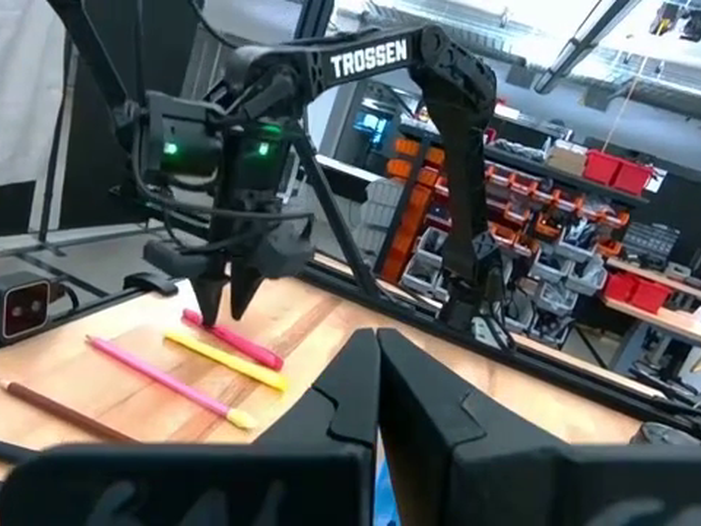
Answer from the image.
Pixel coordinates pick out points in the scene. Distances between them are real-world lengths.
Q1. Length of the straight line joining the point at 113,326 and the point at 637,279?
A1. approximately 2.21 m

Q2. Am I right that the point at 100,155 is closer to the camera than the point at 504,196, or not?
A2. no

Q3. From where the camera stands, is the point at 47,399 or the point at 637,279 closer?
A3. the point at 47,399

